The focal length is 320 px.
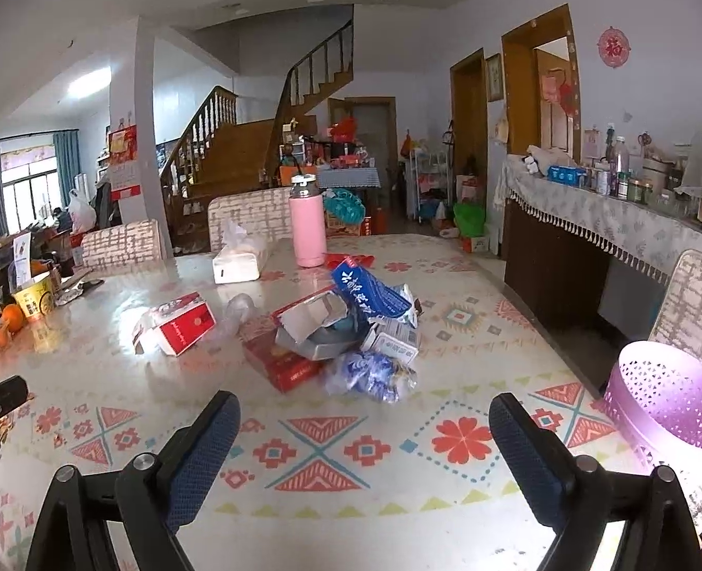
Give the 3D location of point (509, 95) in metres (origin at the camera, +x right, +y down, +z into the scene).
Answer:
(1.361, -1.692, 2.209)

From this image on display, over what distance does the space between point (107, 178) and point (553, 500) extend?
3666 millimetres

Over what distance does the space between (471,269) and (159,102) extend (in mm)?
5900

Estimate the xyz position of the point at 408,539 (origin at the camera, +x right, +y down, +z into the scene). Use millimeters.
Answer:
(37, 169, 163)

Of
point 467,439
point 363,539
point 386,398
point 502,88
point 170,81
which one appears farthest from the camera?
point 170,81

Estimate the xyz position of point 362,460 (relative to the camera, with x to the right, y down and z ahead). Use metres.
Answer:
(0.008, 0.141, 0.232)

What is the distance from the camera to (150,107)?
7.601 ft

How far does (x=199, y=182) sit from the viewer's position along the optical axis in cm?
376.0

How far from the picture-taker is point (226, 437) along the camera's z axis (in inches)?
3.69

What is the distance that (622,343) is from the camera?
1301mm

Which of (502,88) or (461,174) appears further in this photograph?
(461,174)

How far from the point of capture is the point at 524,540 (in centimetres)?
14.1

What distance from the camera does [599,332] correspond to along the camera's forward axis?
149.8 cm

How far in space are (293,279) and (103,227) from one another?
3121 mm

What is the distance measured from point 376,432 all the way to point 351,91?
5.26m

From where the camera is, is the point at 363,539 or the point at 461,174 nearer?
the point at 363,539

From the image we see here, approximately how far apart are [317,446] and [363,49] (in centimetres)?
511.7

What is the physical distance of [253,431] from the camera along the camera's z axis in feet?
0.88

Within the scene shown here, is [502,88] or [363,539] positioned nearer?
[363,539]

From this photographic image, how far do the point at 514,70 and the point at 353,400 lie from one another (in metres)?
3.07

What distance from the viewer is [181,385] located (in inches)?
12.91

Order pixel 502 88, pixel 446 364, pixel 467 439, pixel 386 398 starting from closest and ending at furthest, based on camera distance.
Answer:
pixel 467 439 → pixel 386 398 → pixel 446 364 → pixel 502 88

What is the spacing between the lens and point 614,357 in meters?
1.29
